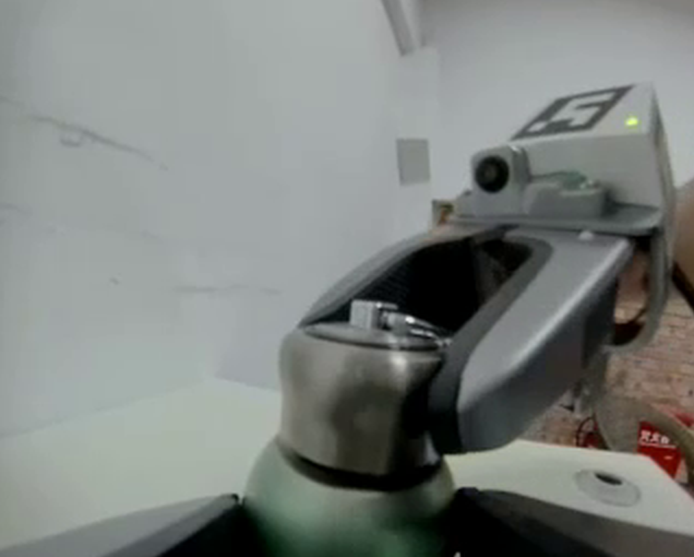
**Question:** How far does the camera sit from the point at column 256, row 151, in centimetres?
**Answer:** I'd say 54.3 cm.

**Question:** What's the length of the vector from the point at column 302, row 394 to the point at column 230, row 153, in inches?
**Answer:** approx 18.9 in

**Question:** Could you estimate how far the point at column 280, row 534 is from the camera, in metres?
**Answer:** About 0.077 m from the camera.

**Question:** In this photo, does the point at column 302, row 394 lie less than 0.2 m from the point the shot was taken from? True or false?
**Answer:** True.

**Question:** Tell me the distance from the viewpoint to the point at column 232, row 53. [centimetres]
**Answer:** It's roughly 46.0 cm from the lens.

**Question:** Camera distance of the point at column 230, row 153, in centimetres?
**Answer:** 48.0 cm, roughly.

